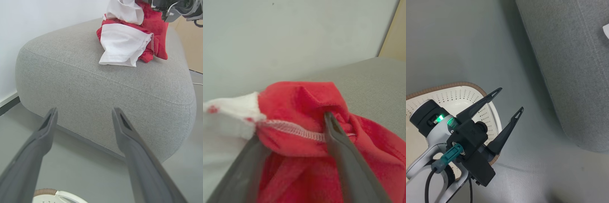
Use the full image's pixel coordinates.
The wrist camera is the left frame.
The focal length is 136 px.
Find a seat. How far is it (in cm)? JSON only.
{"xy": [100, 93], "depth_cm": 34.3}
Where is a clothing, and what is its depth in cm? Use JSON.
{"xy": [126, 42], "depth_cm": 31.3}
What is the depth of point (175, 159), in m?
0.543
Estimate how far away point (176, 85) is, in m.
0.328
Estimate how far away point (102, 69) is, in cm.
34.5
